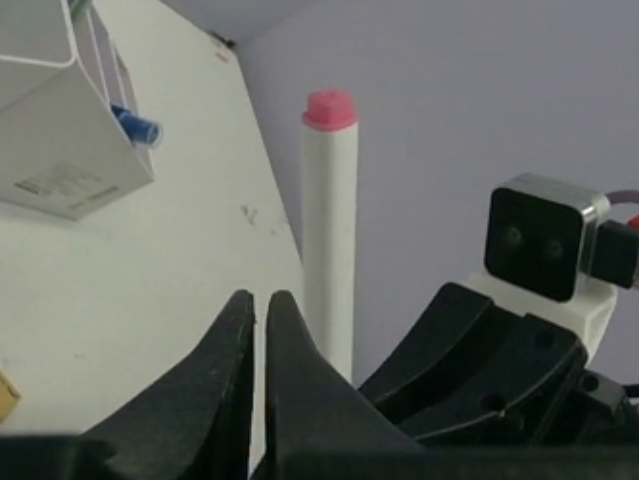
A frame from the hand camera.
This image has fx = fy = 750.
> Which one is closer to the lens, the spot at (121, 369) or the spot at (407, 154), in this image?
The spot at (121, 369), I think.
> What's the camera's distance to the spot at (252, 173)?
Roughly 859 mm.
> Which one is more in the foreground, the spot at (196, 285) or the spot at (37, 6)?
The spot at (37, 6), it seems.
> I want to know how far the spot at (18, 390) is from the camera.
Looks like 429 mm.
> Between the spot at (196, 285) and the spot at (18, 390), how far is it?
Somewhere around 239 mm.
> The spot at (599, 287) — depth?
300 mm, roughly.
